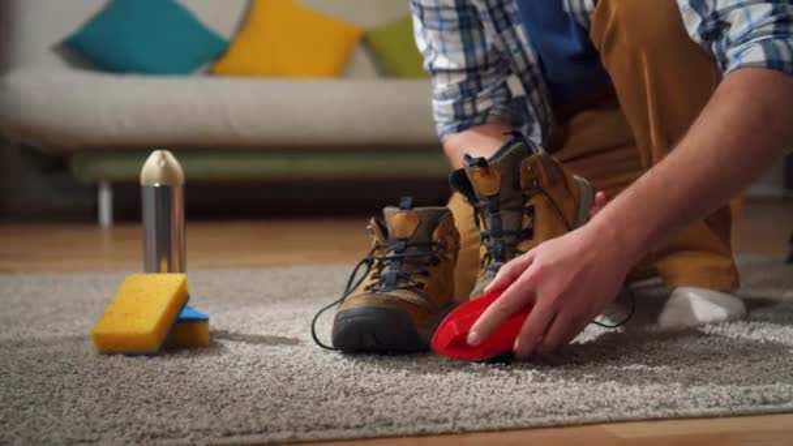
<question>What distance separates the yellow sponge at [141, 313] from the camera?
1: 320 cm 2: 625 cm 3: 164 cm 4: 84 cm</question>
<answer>3</answer>
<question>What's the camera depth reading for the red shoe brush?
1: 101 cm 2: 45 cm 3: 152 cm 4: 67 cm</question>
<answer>3</answer>
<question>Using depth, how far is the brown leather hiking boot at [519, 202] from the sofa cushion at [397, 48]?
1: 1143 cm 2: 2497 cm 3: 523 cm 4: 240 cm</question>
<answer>4</answer>
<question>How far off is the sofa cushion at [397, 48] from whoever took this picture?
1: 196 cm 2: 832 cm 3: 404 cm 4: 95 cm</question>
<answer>3</answer>
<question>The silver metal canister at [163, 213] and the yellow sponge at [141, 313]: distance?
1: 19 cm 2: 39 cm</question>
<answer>1</answer>
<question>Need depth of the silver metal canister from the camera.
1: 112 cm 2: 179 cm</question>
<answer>2</answer>
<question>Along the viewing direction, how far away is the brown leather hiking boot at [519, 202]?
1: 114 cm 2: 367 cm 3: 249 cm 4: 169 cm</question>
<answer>4</answer>
